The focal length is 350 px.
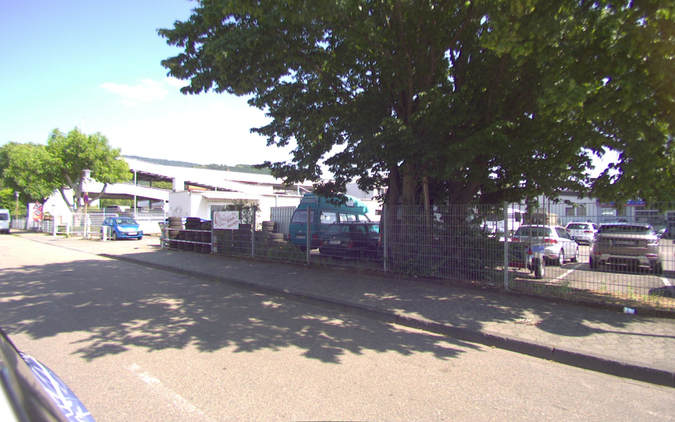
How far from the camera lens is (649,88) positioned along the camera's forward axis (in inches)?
179

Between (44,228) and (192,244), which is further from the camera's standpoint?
(44,228)

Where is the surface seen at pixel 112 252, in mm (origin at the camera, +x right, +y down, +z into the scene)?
(-9145, 1740, 14618)

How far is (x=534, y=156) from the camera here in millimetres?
7756

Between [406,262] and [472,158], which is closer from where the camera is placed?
[472,158]

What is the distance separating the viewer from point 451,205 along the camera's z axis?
8.51m

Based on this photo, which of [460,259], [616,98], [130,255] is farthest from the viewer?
[130,255]

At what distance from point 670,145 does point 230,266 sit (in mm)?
10249

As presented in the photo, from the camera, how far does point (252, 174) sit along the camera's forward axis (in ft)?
189

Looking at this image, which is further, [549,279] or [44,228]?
[44,228]

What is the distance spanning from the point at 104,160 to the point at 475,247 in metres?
37.5

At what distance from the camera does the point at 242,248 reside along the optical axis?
492 inches

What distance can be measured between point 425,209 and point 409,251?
1223 mm

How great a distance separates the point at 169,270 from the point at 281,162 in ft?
14.9

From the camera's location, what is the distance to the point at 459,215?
8.29 m

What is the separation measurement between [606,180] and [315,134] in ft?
24.2

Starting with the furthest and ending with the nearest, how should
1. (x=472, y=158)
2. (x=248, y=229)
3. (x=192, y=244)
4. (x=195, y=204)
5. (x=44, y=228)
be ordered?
1. (x=44, y=228)
2. (x=195, y=204)
3. (x=192, y=244)
4. (x=248, y=229)
5. (x=472, y=158)

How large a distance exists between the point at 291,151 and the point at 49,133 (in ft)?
113

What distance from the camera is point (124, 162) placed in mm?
35546

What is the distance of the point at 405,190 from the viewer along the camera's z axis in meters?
8.07

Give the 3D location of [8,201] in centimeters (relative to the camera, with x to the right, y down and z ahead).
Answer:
(-4282, -108, 4638)

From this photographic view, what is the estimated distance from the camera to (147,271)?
10090 mm

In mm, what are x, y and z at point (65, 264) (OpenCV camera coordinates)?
(-8497, 1707, 11177)
